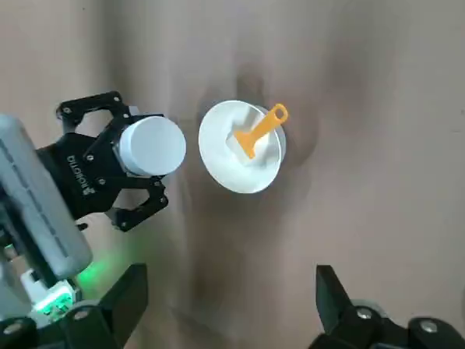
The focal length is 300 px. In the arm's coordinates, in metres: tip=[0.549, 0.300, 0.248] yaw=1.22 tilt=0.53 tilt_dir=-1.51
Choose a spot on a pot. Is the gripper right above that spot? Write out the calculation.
Pot: at (153, 146)
Going straight down, the gripper lands at: (341, 151)
Offset right in the image ≈ -0.129 m
Offset up in the image ≈ 0.033 m
Image right, in the arm's axes = (cos(yaw), sin(yaw)) = (cos(1.22), sin(1.22)) = (0.344, 0.939)
Image up, in the arm's axes = (-sin(yaw), cos(yaw)) = (-0.939, 0.344)
Move = offset right · image right + offset up · image up = -0.129 · (0.344, 0.939) + 0.033 · (-0.939, 0.344) = (-0.075, -0.110) m
Target = tip + move = (0.549, 0.300) + (-0.075, -0.110) = (0.474, 0.190) m
Distance to move = √((-0.075)² + (-0.110)²) = 0.133 m
Lined up (within 0.02 m)? 0.133 ≥ 0.02, so no
